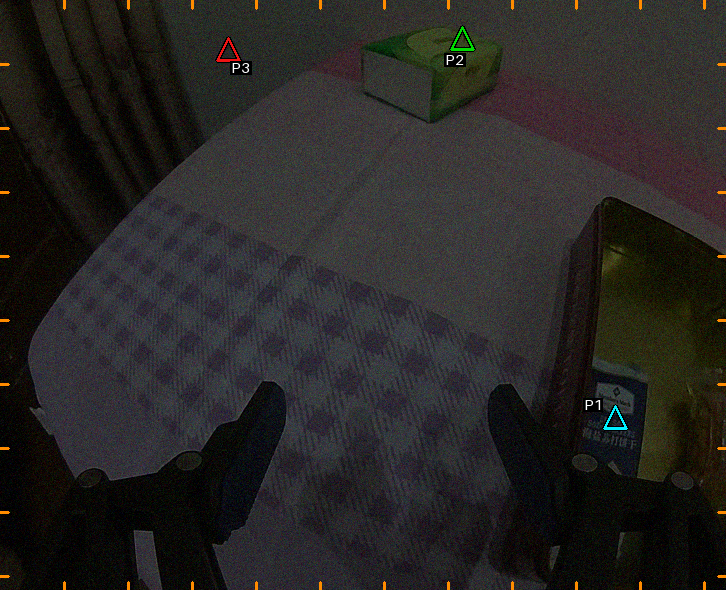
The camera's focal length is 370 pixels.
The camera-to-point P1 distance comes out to 15cm.
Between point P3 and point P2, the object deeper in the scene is point P3.
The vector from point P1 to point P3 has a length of 82cm.
